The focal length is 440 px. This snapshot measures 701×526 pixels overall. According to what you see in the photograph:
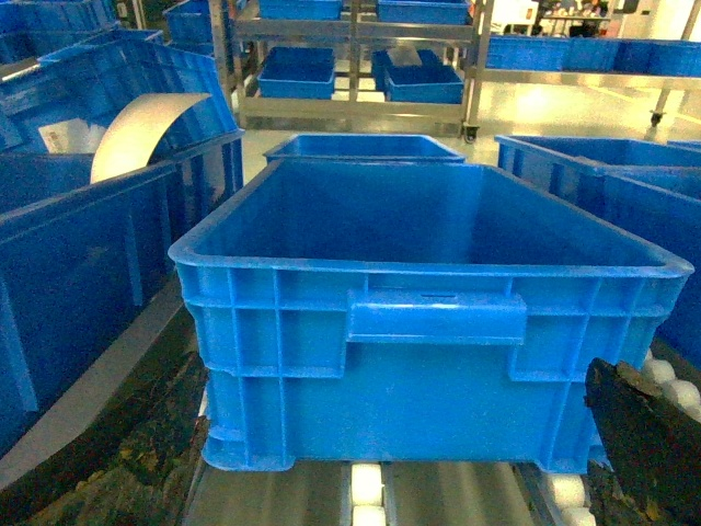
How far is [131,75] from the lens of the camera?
62.5 centimetres

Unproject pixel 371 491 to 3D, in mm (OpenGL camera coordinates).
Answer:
(8, -161, -327)

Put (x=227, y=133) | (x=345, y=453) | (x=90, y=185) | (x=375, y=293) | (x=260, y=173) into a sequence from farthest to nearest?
(x=227, y=133), (x=260, y=173), (x=90, y=185), (x=345, y=453), (x=375, y=293)

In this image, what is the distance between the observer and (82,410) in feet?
1.12

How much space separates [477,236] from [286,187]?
0.935 feet

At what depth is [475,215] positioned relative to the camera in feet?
2.13

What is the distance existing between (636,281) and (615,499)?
0.680ft

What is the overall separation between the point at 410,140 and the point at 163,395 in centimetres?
103.1

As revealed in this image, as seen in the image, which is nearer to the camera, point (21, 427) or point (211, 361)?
point (211, 361)

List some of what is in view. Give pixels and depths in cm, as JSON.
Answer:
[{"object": "crate", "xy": [438, 329], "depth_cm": 25.1}, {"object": "white curved sheet", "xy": [142, 126], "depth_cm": 56.9}]

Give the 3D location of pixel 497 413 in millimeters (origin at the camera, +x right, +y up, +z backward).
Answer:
(93, -95, -301)

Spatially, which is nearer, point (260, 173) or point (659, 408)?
point (659, 408)

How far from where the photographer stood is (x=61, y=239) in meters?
0.38

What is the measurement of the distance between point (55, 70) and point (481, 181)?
60.7 centimetres

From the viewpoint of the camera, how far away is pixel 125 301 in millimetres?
502

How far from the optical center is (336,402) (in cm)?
29.5

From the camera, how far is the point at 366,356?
10.98 inches

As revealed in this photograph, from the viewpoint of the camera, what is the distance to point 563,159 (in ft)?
2.36
